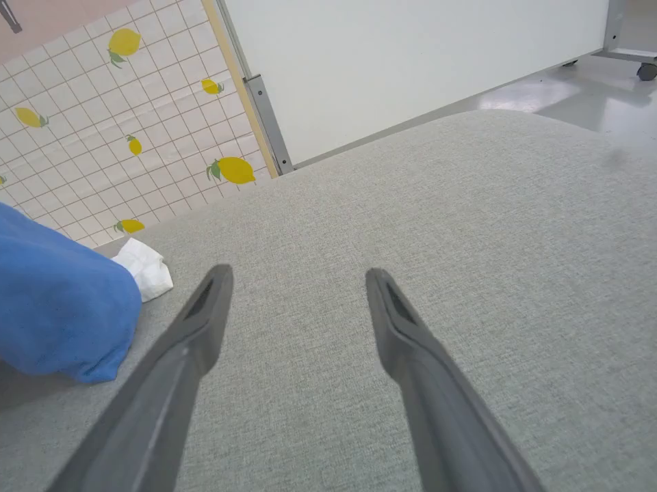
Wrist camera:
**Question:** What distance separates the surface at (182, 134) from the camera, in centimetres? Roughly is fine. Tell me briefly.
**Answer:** Relative to the camera, the surface at (182, 134) sits at a depth of 79 cm.

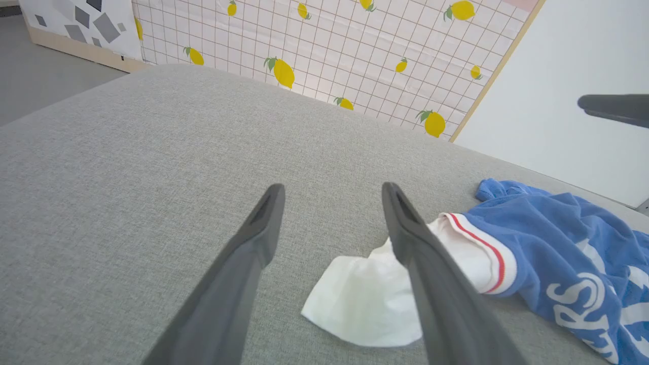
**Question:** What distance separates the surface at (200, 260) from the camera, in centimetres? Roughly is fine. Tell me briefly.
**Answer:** Relative to the camera, the surface at (200, 260) sits at a depth of 17 cm.

